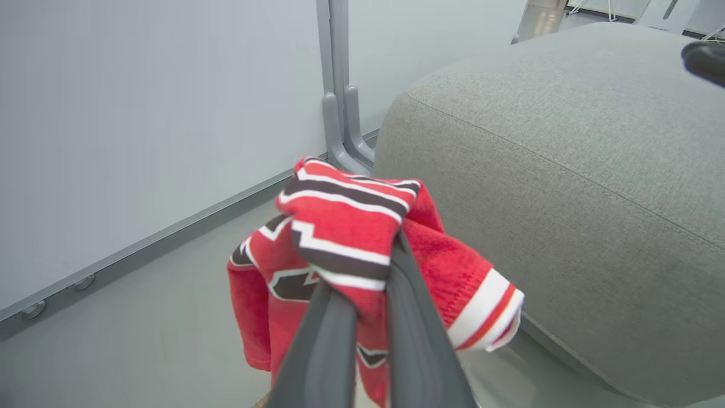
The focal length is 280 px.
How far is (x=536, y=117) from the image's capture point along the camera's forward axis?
1.142ft

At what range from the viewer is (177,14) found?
1.270 ft

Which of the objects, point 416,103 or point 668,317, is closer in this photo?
point 668,317

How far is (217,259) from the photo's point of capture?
0.578 meters

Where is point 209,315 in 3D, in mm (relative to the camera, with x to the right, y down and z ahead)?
(-276, 218, 492)

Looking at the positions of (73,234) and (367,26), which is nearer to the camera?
(73,234)

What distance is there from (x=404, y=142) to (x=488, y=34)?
0.835 m

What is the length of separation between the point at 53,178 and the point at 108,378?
0.320 metres

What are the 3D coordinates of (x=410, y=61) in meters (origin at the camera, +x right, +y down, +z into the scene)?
(0.134, -0.379, 0.785)

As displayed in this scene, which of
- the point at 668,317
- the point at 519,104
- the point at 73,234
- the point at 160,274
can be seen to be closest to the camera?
the point at 668,317

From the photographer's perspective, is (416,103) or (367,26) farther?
(367,26)

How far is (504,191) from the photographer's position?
0.342m

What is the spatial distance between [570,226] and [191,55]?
572mm

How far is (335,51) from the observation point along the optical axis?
0.609m

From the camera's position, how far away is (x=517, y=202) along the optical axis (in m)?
0.333

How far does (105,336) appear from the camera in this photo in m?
0.456

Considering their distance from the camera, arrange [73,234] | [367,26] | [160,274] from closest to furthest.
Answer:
[73,234], [160,274], [367,26]

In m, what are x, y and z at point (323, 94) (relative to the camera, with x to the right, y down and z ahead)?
(-0.091, -0.232, 0.639)

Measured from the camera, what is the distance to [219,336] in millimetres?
467

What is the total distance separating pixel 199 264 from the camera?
0.567 metres

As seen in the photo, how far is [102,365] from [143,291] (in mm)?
134

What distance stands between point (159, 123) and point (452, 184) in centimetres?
47.2

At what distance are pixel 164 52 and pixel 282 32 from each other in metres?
0.202
